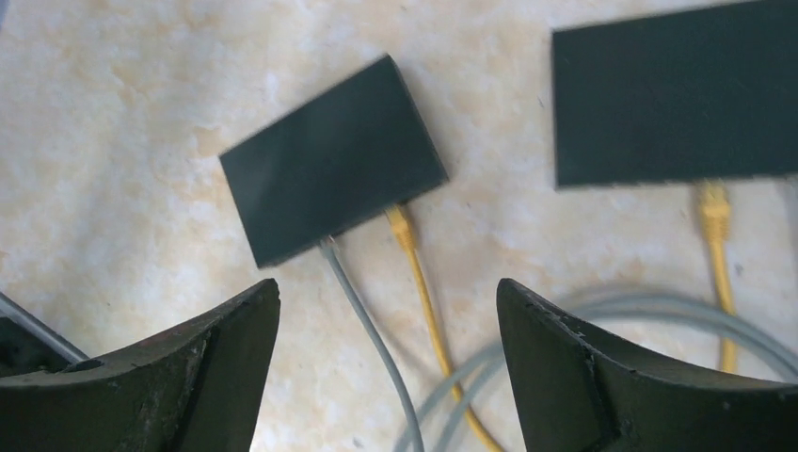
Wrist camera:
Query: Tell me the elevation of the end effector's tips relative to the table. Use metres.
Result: 0.149 meters
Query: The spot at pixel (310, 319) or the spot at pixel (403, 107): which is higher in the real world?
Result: the spot at pixel (403, 107)
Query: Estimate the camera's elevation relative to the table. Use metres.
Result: 0.290 meters
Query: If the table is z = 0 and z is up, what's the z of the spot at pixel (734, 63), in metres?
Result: 0.026 meters
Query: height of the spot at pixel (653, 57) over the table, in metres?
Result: 0.026 meters
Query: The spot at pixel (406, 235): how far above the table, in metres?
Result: 0.017 meters
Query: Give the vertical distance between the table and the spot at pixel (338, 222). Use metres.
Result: 0.024 meters
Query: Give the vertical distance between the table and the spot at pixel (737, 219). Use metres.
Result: 0.000 meters
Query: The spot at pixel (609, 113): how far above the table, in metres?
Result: 0.025 meters
